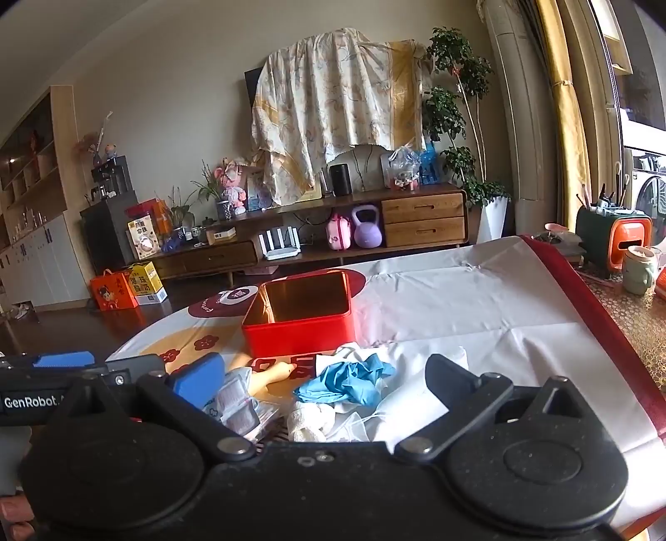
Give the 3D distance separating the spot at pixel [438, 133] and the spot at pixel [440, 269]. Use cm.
About 142 centimetres

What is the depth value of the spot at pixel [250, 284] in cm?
About 215 centimetres

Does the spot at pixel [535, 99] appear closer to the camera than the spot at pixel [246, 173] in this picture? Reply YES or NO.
YES

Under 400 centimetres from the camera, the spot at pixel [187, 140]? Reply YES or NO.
YES

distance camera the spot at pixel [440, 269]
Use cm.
About 70 centimetres

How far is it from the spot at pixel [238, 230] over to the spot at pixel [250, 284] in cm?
About 39 centimetres

